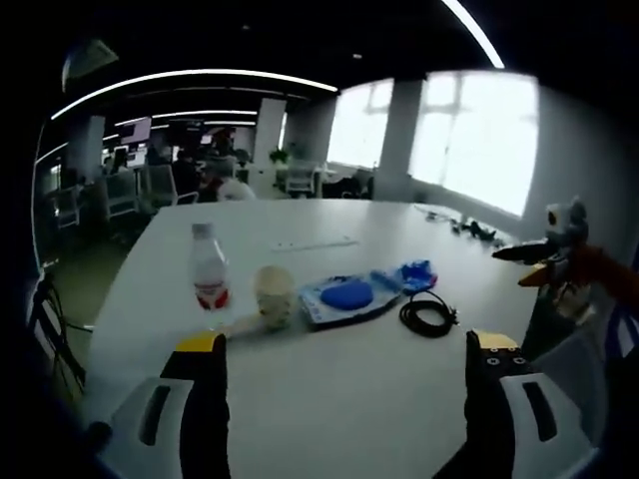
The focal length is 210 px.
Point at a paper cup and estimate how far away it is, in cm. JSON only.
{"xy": [276, 296], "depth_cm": 26.7}
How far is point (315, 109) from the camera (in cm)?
472.5
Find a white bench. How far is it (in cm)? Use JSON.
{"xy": [329, 379], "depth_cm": 23.8}
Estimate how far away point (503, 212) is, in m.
1.82
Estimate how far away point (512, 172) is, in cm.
163.9
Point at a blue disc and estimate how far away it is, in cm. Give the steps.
Position in the image: (346, 296)
Opposite edges: (319, 295), (372, 295)
Size in the image = 372 - 319 = 53 px
True size ≈ 10.2 cm
Distance = focal length * true size / size in the image = 210 * 10.2 / 53 = 40.4 cm
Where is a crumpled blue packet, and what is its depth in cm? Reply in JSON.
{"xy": [413, 274], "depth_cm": 50.8}
